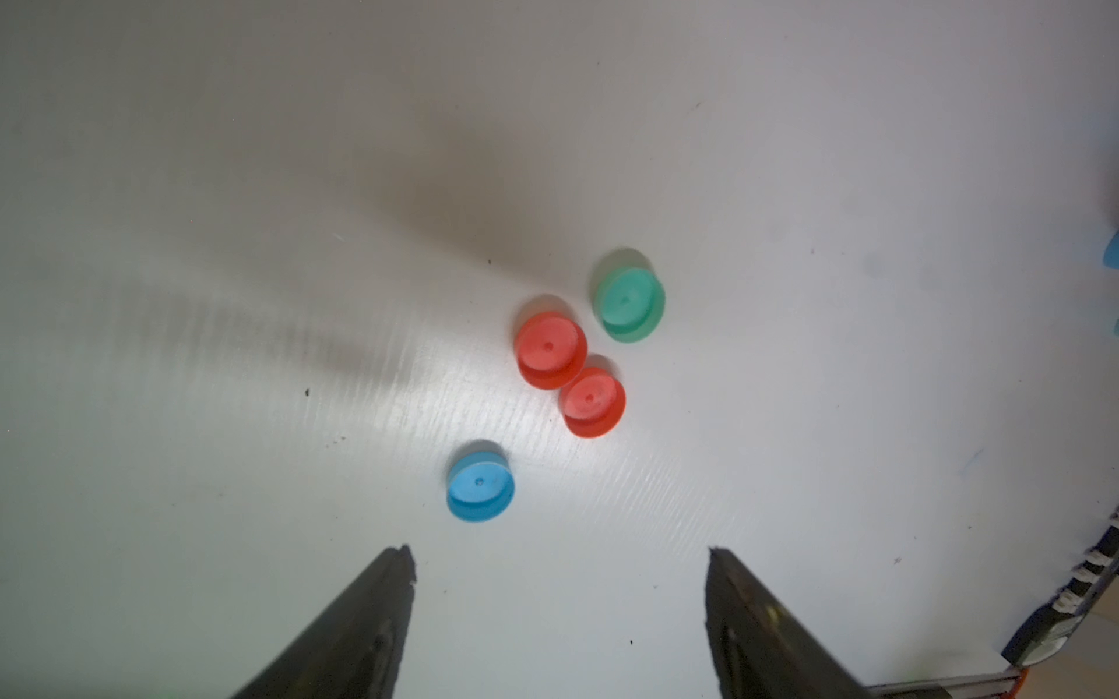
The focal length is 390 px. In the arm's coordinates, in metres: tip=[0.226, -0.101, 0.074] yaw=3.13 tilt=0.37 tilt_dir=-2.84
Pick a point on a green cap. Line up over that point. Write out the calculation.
Green cap: at (629, 303)
Going straight down, the gripper lands at: (499, 430)
Gap right in the picture ≈ 0.050 m
Gap up in the picture ≈ 0.045 m
Picture right, in the arm's axes = (cos(yaw), sin(yaw)) = (cos(3.13), sin(3.13)) = (-1.000, 0.012)
Picture up, in the arm's axes = (-sin(yaw), cos(yaw)) = (-0.012, -1.000)
Move = gap right × picture right + gap up × picture up = 0.050 × (-1.000, 0.012) + 0.045 × (-0.012, -1.000) = (-0.051, -0.044) m
Target = tip + move = (0.226, -0.101) + (-0.051, -0.044) = (0.175, -0.145) m
Length of the move = √((-0.051)² + (-0.044)²) = 0.067 m
Lined up already (within 0.02 m)? 0.067 ≥ 0.02, so no
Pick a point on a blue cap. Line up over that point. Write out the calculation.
Blue cap: at (480, 487)
Going straight down, the gripper lands at: (499, 430)
Gap right in the picture ≈ -0.010 m
Gap up in the picture ≈ -0.022 m
Picture right, in the arm's axes = (cos(yaw), sin(yaw)) = (cos(3.13), sin(3.13)) = (-1.000, 0.012)
Picture up, in the arm's axes = (-sin(yaw), cos(yaw)) = (-0.012, -1.000)
Move = gap right × picture right + gap up × picture up = -0.010 × (-1.000, 0.012) + (-0.022) × (-0.012, -1.000) = (0.010, 0.022) m
Target = tip + move = (0.226, -0.101) + (0.010, 0.022) = (0.236, -0.079) m
Length of the move = √(0.010² + 0.022²) = 0.024 m
Lined up already (within 0.02 m)? 0.024 ≥ 0.02, so no
